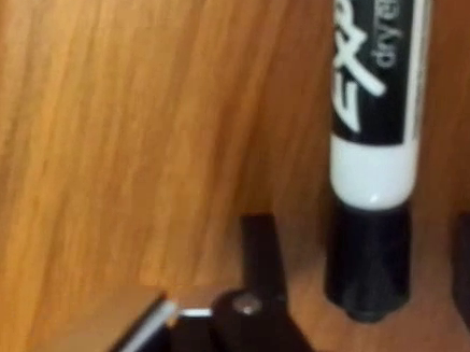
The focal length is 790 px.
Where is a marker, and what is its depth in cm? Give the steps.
Pixel: (380, 33)
Endpoints: (333, 52), (427, 54)
Size in the image = sqrt((427 - 333)**2 + (54 - 52)**2) = 94 px
Actual size ~ 1.6 cm
Depth = focal length * actual size / size in the image = 790 * 1.6 / 94 = 13.4 cm
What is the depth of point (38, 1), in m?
0.15
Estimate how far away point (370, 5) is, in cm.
13.4
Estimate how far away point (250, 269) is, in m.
0.15
